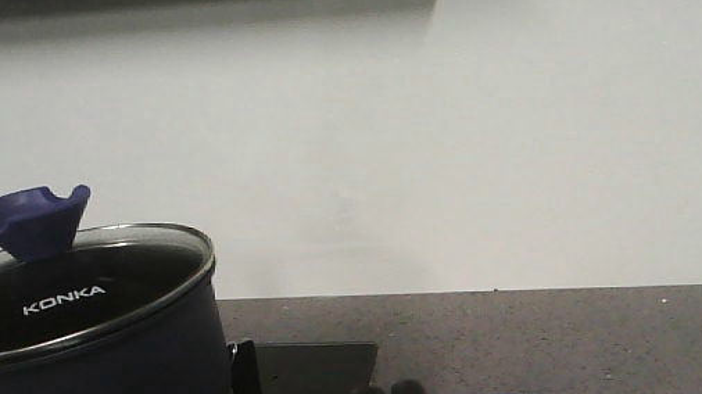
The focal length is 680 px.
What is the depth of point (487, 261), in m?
0.651
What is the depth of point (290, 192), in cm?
63.9
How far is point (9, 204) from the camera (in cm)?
36.6
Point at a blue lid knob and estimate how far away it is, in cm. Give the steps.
Position in the image: (32, 222)
Opposite edges: (24, 191), (36, 259)
Apparent size = √((36 - 24)² + (259 - 191)²) = 69 px
Physical size ≈ 3.8 cm
Distance from the camera = focal length · physical size / apparent size = 680 · 3.8 / 69 = 37.4 cm
